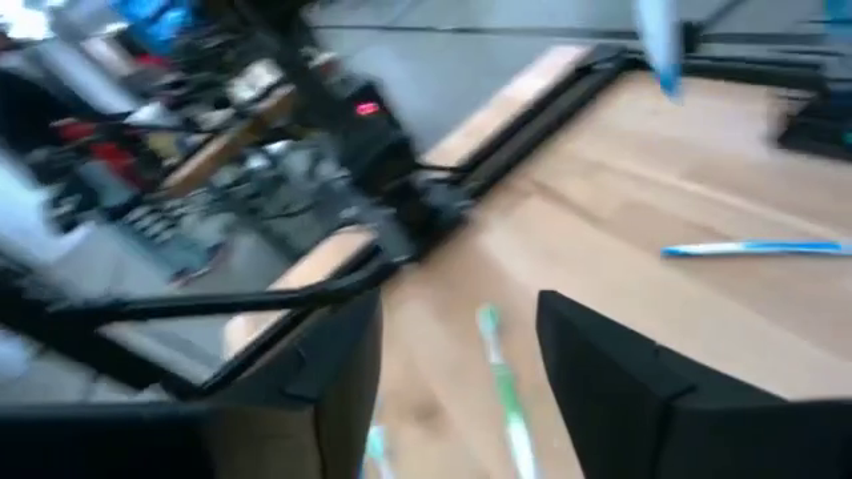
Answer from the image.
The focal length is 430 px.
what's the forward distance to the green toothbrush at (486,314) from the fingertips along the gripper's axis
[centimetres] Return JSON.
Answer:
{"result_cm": 29.1}
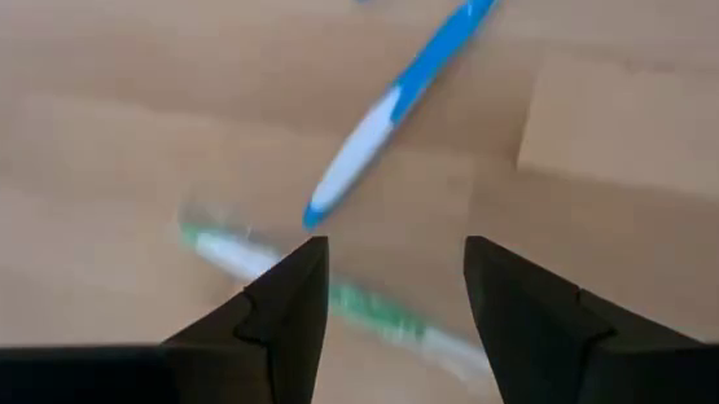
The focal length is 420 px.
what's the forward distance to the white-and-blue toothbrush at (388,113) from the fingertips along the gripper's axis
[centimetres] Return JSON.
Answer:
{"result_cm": 7.0}
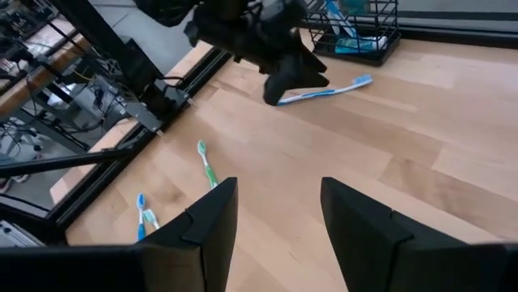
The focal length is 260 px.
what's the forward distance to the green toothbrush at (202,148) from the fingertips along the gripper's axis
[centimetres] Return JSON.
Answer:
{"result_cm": 39.9}
